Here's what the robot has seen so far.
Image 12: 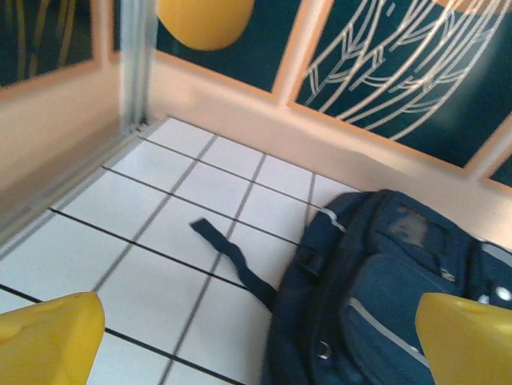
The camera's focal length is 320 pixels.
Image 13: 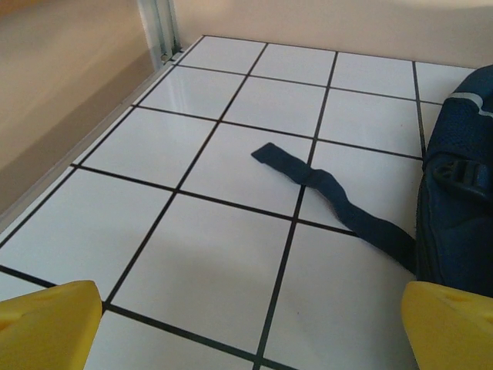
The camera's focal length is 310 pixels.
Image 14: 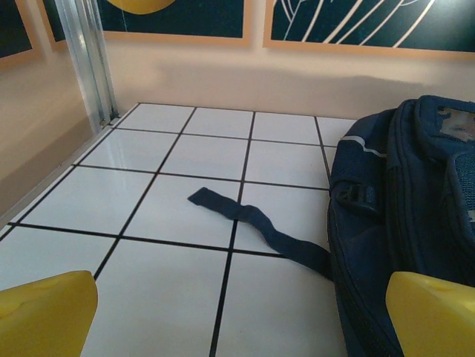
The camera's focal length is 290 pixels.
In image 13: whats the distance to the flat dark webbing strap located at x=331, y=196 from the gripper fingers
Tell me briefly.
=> Looks like 16.3 cm.
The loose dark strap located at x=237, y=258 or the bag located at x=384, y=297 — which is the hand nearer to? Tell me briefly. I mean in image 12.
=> The answer is the bag.
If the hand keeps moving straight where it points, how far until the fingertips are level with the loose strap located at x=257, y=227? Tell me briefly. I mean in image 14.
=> I'd say 14.9 cm.
